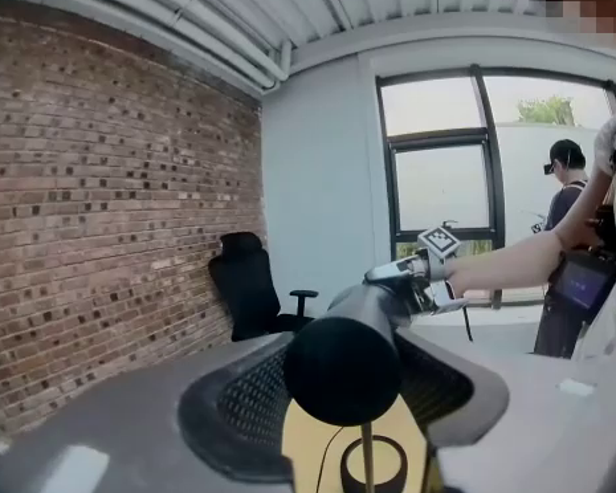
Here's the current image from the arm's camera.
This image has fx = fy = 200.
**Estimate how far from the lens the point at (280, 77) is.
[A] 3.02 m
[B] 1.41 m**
[B]

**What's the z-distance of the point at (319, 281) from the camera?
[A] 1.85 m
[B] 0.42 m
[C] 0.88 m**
[A]

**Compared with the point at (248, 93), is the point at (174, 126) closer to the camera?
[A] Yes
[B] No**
[A]

